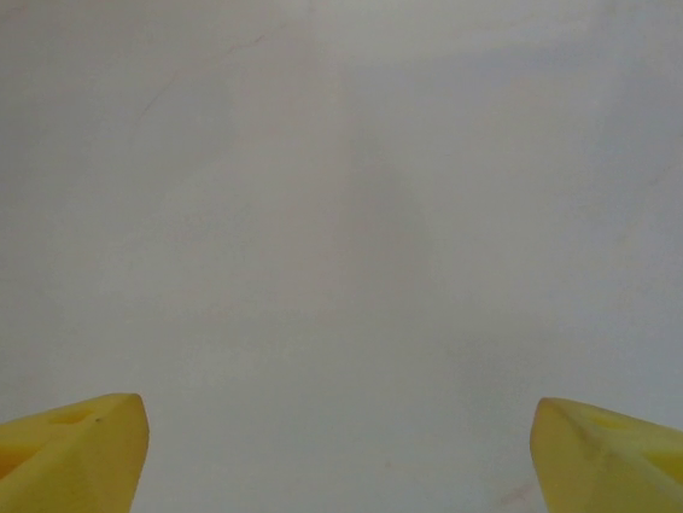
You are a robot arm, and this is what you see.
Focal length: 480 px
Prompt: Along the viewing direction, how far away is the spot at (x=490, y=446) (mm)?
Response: Around 143 mm.

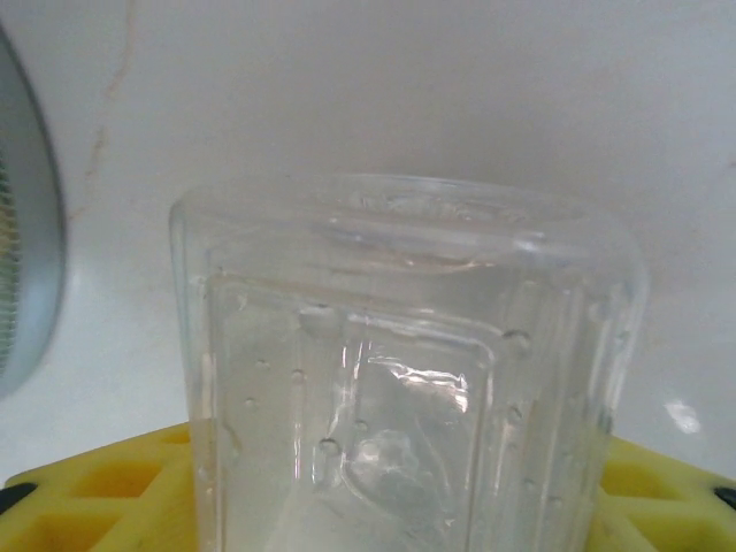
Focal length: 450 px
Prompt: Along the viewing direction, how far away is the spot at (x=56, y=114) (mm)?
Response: Around 149 mm.

